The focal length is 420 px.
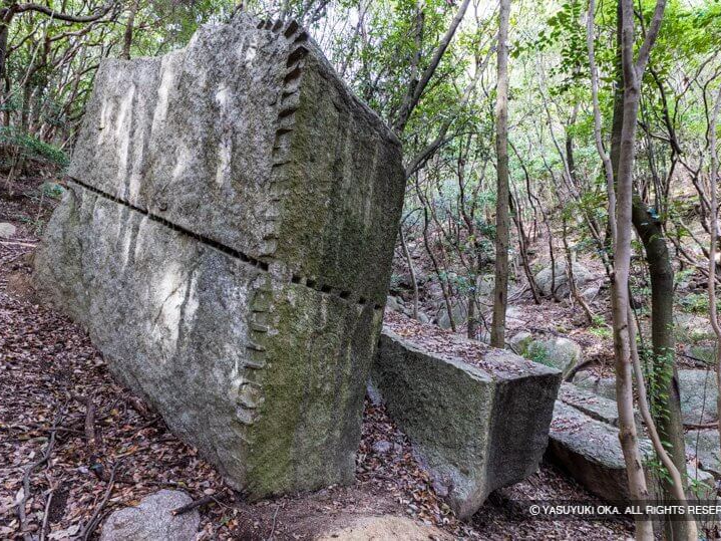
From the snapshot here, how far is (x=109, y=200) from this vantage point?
13.9 feet

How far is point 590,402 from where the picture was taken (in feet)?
20.9

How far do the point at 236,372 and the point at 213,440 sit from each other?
57cm

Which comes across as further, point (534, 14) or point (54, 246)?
point (534, 14)

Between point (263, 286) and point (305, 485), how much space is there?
1.51 metres

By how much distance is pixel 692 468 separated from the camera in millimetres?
5136

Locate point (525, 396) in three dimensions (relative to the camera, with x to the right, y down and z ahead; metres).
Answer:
(1.64, 1.25, 4.10)

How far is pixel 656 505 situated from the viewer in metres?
3.65

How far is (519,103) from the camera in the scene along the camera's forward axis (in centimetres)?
1499

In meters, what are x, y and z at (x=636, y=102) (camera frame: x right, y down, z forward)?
(1.34, -0.81, 1.99)

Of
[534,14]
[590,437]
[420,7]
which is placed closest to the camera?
[590,437]

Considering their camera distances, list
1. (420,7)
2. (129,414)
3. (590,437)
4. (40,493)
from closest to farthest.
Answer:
(40,493) < (129,414) < (590,437) < (420,7)

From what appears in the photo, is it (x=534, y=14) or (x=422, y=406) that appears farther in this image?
(x=534, y=14)

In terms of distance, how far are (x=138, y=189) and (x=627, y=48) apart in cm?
378

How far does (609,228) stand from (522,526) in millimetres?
4786

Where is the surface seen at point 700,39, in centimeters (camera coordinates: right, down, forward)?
(432, -293, 519)

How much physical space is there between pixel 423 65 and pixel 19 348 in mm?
7407

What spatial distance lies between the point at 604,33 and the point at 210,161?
716cm

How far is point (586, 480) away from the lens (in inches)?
196

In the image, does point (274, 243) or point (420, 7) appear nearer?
point (274, 243)

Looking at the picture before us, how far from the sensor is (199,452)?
3.10 meters

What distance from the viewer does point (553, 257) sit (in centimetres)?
1152

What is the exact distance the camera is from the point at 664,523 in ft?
13.5
